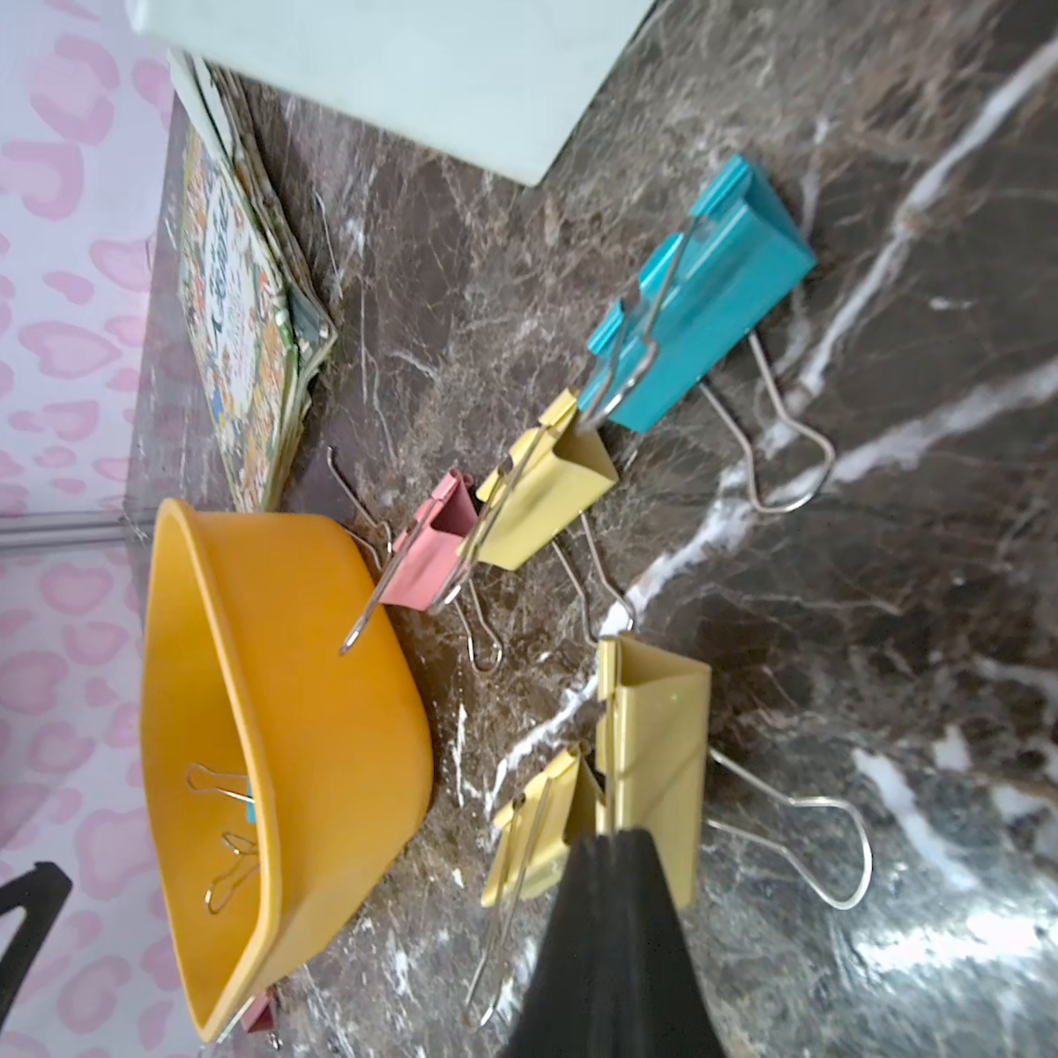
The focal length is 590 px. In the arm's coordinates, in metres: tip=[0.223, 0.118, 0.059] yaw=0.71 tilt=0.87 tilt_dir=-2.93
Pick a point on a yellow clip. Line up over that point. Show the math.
Yellow clip: pixel (651, 685)
Going straight down, the gripper lands at: (771, 766)
Gap right in the picture ≈ -0.011 m
Gap up in the picture ≈ 0.020 m
Picture right, in the arm's axes = (cos(yaw), sin(yaw)) = (cos(0.71), sin(0.71)) = (0.758, 0.652)
Picture up, in the arm's axes = (-sin(yaw), cos(yaw)) = (-0.652, 0.758)
Move = gap right × picture right + gap up × picture up = -0.011 × (0.758, 0.652) + 0.020 × (-0.652, 0.758) = (-0.021, 0.008) m
Target = tip + move = (0.223, 0.118) + (-0.021, 0.008) = (0.202, 0.126) m
Distance to move = √((-0.021)² + 0.008²) = 0.022 m
Lined up already (within 0.02 m)? 0.022 ≥ 0.02, so no
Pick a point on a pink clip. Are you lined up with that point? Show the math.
Pink clip: pixel (423, 570)
Going straight down, the gripper lands at: (771, 766)
Gap right in the picture ≈ -0.119 m
Gap up in the picture ≈ 0.029 m
Picture right, in the arm's axes = (cos(yaw), sin(yaw)) = (cos(0.71), sin(0.71)) = (0.758, 0.652)
Picture up, in the arm's axes = (-sin(yaw), cos(yaw)) = (-0.652, 0.758)
Move = gap right × picture right + gap up × picture up = -0.119 × (0.758, 0.652) + 0.029 × (-0.652, 0.758) = (-0.109, -0.056) m
Target = tip + move = (0.223, 0.118) + (-0.109, -0.056) = (0.114, 0.062) m
Distance to move = √((-0.109)² + (-0.056)²) = 0.123 m
Lined up (within 0.02 m)? 0.123 ≥ 0.02, so no
